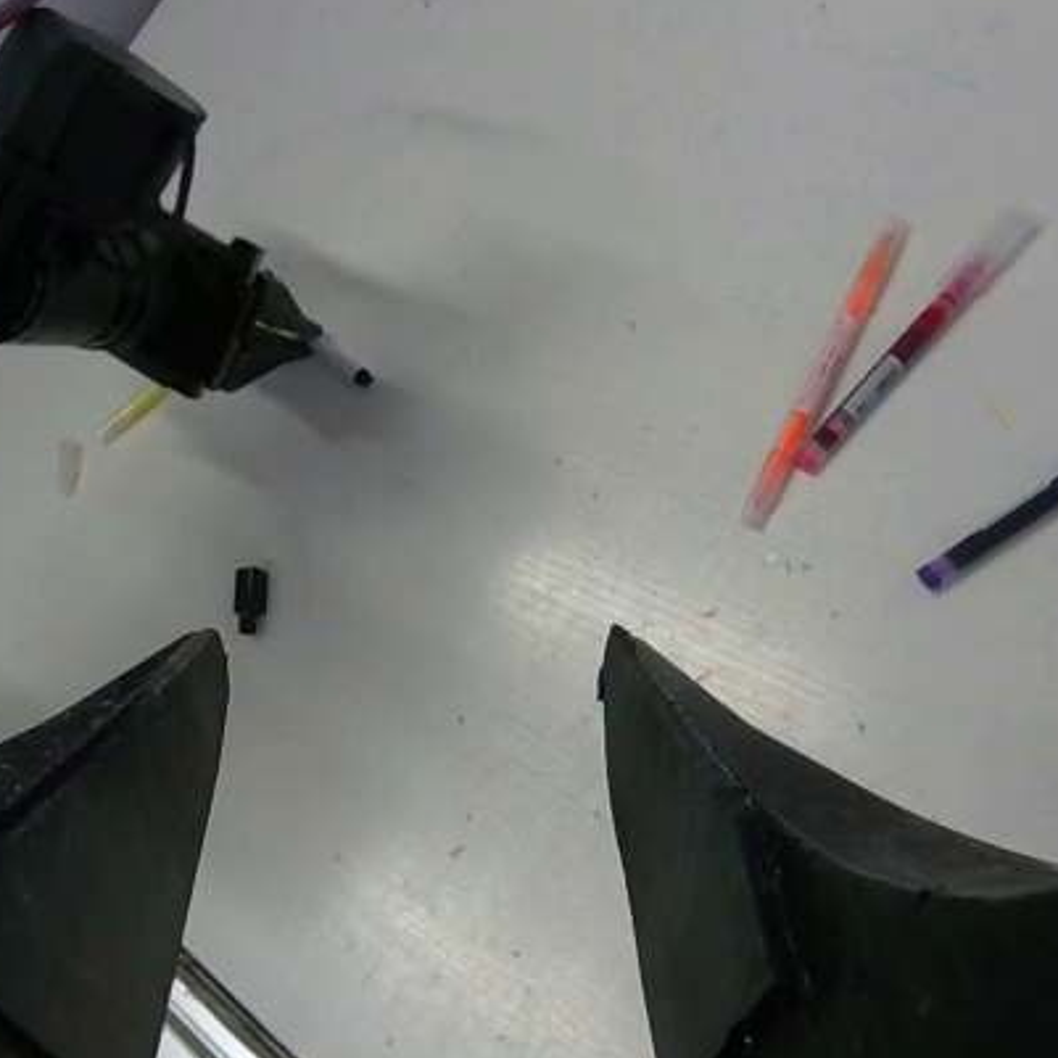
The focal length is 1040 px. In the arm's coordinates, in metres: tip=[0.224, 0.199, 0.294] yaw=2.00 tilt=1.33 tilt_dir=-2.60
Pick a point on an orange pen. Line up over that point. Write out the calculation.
Orange pen: pixel (821, 378)
Spot straight below the gripper: (771, 871)
Offset right in the image: about 0.047 m
Offset up in the image: about 0.197 m
Image right, in the arm's axes = (cos(yaw), sin(yaw)) = (cos(2.00), sin(2.00)) = (-0.416, 0.909)
Image up, in the arm's axes = (-sin(yaw), cos(yaw)) = (-0.909, -0.416)
Move = offset right * image right + offset up * image up = 0.047 * (-0.416, 0.909) + 0.197 * (-0.909, -0.416) = (-0.199, -0.039) m
Goal = tip + move = (0.224, 0.199) + (-0.199, -0.039) = (0.025, 0.160) m
Distance to move = sqrt((-0.199)^2 + (-0.039)^2) = 0.203 m
Already lined up (within 0.02 m)? 0.203 >= 0.02, so no
